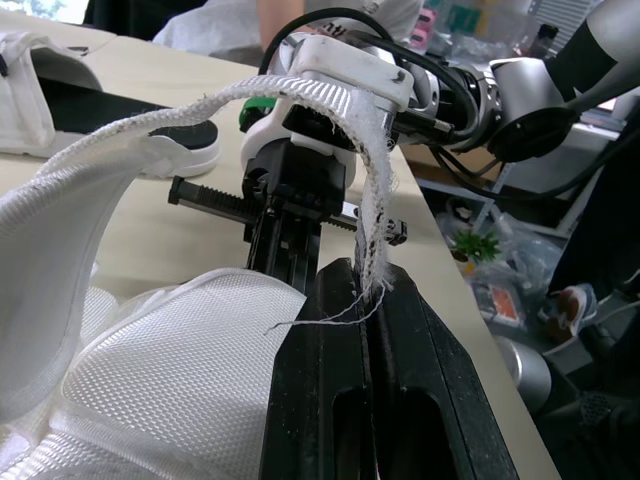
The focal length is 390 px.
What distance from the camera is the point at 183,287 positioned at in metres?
0.14

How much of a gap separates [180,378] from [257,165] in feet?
0.43

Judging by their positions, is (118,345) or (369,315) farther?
(118,345)

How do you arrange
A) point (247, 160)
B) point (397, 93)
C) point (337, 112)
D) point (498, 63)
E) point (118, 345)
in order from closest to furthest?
point (337, 112) → point (118, 345) → point (397, 93) → point (247, 160) → point (498, 63)

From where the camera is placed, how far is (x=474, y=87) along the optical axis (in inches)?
11.66

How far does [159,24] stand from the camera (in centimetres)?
89.3

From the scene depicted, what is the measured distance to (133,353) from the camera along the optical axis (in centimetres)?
9.7

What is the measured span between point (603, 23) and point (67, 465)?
371 mm

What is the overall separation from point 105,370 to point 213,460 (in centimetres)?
3.4

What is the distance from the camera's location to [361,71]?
0.15m

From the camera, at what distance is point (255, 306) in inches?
5.26

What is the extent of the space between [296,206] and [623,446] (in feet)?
1.00

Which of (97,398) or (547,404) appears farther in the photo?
(547,404)

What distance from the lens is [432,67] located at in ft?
0.75

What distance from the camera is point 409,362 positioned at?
6.1 cm

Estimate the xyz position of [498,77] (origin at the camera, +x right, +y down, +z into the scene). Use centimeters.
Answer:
(14.1, -13.2, 31.3)

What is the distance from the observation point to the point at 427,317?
69 millimetres

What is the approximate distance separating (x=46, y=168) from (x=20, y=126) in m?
0.26

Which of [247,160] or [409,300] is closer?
[409,300]

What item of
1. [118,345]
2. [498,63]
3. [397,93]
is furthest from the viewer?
[498,63]

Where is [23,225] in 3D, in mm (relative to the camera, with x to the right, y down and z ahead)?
(-53, -3, 69)

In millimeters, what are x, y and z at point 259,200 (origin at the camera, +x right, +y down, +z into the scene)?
(-34, -23, 216)

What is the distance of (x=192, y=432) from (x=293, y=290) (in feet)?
0.28
